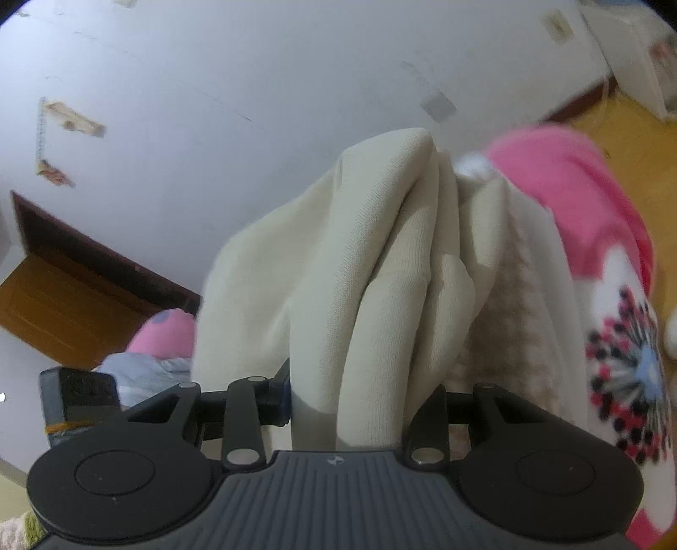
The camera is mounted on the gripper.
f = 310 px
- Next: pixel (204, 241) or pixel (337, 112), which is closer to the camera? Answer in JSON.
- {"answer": "pixel (337, 112)"}
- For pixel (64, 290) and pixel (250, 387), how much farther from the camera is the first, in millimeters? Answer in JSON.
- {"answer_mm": 1740}
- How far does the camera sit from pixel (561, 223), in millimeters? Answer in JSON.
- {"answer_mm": 217}
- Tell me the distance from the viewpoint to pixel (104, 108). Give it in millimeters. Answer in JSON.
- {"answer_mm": 854}
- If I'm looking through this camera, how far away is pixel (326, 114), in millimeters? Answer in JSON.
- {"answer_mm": 922}
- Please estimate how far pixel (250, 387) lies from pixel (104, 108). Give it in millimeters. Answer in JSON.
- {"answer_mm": 1404}
